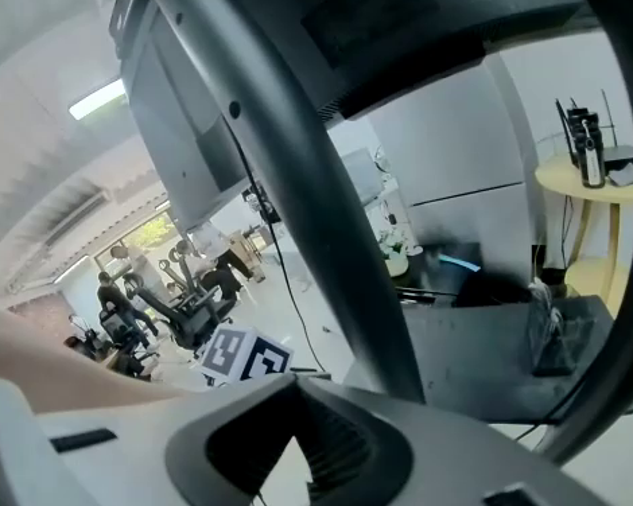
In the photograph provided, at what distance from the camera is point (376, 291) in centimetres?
12.8

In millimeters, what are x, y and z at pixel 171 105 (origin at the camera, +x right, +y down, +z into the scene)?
(-272, -298, 295)

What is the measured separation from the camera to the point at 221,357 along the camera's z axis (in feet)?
0.606

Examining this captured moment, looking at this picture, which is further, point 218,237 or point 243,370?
point 218,237

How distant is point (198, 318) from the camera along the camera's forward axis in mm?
1466

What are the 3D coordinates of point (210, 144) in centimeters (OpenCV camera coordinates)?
(-15.8, -17.0, 27.0)

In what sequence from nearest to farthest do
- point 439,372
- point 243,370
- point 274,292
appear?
point 243,370
point 439,372
point 274,292

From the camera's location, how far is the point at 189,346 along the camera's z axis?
1.370 m

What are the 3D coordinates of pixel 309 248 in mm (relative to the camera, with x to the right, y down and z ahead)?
(-4, -3, 122)

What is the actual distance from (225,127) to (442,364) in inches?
19.22

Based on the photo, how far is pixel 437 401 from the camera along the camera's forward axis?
0.223 metres

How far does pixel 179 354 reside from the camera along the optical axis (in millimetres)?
2082

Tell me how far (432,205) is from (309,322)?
51.22 inches

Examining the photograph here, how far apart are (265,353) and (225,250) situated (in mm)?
3331

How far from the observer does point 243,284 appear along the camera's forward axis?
3467 millimetres

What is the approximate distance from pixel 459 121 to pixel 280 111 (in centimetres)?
86.3

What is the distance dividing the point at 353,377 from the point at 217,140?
1.480 feet

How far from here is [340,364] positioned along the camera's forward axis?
1139 mm

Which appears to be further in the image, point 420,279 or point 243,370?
point 420,279

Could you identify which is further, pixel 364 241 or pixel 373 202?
pixel 373 202

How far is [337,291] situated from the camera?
12.8 centimetres

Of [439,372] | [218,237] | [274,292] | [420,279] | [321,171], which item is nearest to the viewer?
[321,171]

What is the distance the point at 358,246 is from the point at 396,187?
3.483 feet
